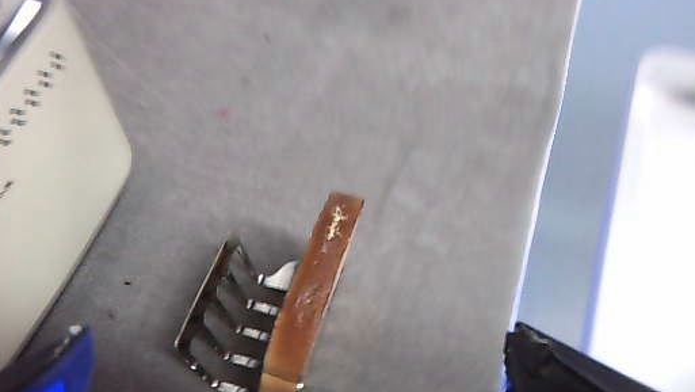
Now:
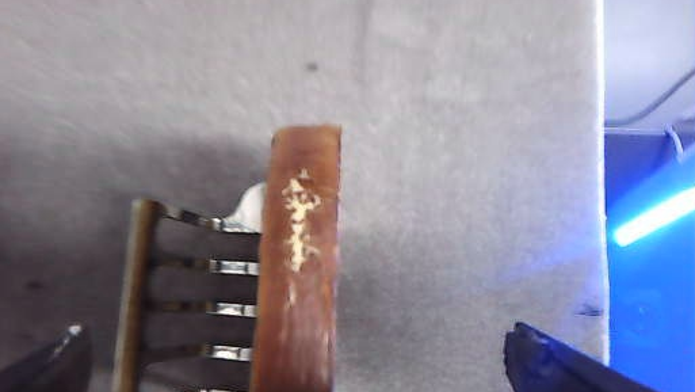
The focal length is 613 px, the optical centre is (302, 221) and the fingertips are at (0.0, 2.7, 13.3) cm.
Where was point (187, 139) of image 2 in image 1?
[258, 223]
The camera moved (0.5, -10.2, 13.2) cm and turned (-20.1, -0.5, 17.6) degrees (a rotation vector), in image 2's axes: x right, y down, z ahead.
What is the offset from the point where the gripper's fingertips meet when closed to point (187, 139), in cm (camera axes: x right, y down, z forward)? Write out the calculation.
Same point in image 1: (258, 223)
Lens distortion: small
Without the rotation = (258, 223) rotated by (20.1, 0.5, -17.6) degrees = (229, 16)
Disparity in y = 16 - 139 = -123 px
Pixels from centre = 16 - 221 = -205 px
Depth = (focal length * move down - pixels from centre * move ahead) / disparity = (613 * (-10.2) - (-205) * 13.2) / (-123) = (-6252.6 - (-2706)) / (-123) = -3546.6 / (-123) = 28.8 cm
Right of the camera = (x - centre x) * depth / focal length = (187 - 302) * 28.8 / 613 = -5.4 cm
Down from the camera = (y - centre y) * depth / focal length = (139 - 221) * 28.8 / 613 = -3.9 cm
From the fingertips = (right, down, depth) - fingertips = (-5.4, -3.9, 28.8) - (0.0, 2.7, 13.3) = (-5.4, -6.6, 15.5) cm
Between the fingers? no
